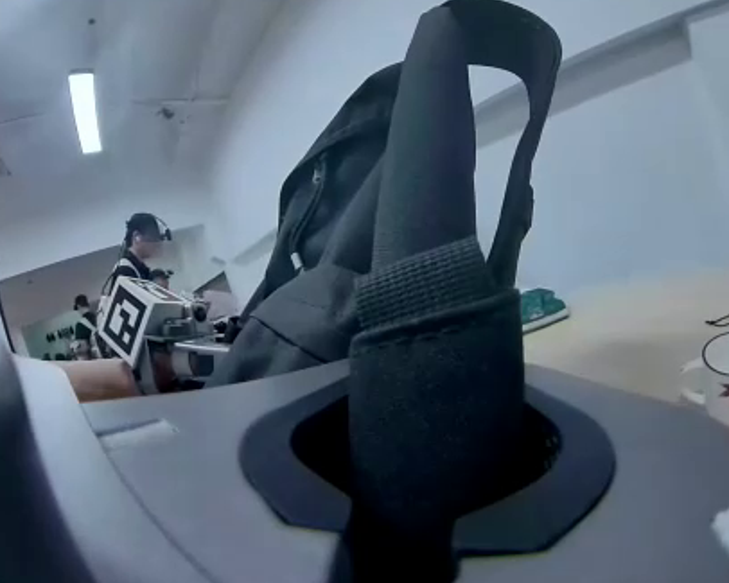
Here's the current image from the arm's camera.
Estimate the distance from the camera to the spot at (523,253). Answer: Depth: 115cm.
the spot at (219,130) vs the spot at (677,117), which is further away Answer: The spot at (219,130).
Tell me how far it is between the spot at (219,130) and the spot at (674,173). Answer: Looks like 405cm.
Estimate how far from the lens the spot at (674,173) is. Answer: 53cm or so.
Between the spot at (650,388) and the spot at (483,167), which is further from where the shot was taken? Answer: The spot at (483,167), I'd say.
